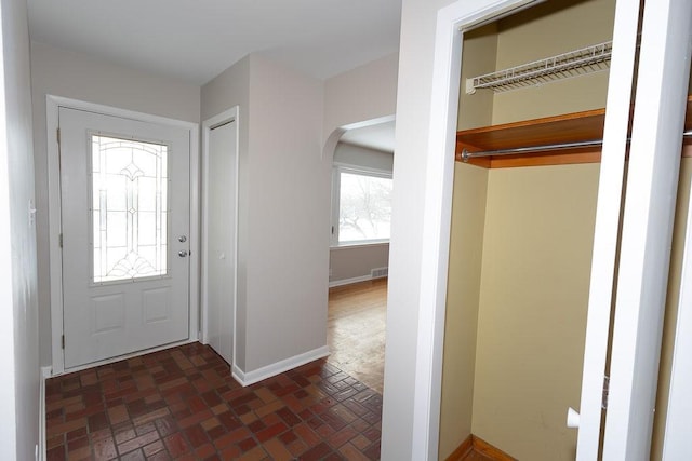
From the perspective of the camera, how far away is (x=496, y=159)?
174 centimetres

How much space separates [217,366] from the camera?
110 inches

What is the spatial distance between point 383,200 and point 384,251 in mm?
1054

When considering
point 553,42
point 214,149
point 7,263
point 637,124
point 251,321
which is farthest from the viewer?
point 214,149

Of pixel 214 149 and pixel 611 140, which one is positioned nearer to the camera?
pixel 611 140

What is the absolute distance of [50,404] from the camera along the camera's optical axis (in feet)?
7.29

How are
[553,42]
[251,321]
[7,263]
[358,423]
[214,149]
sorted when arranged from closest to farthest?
[7,263] → [553,42] → [358,423] → [251,321] → [214,149]

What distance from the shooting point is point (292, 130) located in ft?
8.74

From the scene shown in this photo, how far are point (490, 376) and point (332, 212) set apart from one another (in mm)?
4118

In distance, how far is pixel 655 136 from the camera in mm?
486

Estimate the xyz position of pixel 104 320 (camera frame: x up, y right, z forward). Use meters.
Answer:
(-0.78, -2.11, 2.76)

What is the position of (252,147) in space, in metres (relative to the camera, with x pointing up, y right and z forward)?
(0.64, -0.72, 2.44)

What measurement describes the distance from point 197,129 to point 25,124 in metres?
1.84

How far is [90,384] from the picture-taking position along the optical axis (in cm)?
247

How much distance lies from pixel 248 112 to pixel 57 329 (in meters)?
2.33

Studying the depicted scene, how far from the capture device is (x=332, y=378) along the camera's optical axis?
2.69m

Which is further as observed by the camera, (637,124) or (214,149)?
(214,149)

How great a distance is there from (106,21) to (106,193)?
1322 millimetres

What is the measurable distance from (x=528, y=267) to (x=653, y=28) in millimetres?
1384

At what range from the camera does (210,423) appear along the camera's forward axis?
6.84 feet

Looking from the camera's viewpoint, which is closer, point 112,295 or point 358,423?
point 358,423

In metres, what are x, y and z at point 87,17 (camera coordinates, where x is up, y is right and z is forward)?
(1.35, -1.64, 2.01)

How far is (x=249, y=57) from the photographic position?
2.41 metres
